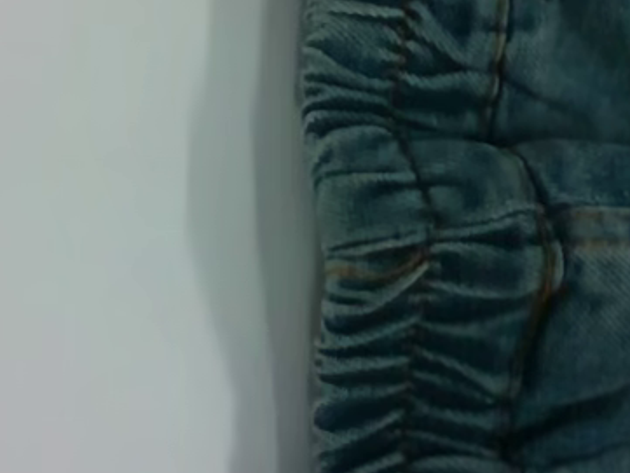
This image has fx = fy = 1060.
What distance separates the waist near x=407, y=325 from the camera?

18 cm

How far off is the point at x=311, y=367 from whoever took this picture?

20 cm

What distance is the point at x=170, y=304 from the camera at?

18 cm

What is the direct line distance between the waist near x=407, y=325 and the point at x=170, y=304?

4 cm

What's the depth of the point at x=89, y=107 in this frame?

18 cm

